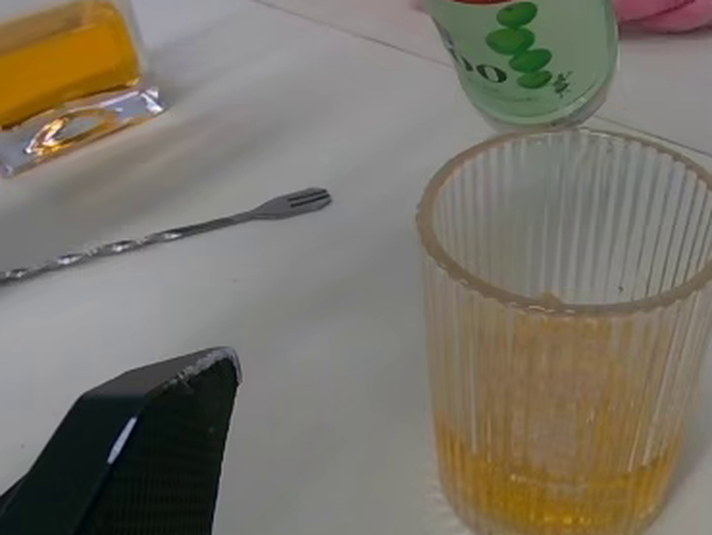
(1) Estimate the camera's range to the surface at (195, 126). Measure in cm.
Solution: 39.1 cm
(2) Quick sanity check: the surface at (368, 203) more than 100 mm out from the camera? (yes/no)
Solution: yes
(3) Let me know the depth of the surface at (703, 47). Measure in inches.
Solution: 15.7 in
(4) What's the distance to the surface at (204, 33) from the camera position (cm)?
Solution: 47.5 cm
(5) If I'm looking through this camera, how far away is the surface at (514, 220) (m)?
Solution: 0.189 m
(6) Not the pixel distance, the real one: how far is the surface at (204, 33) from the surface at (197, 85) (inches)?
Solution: 2.6 in
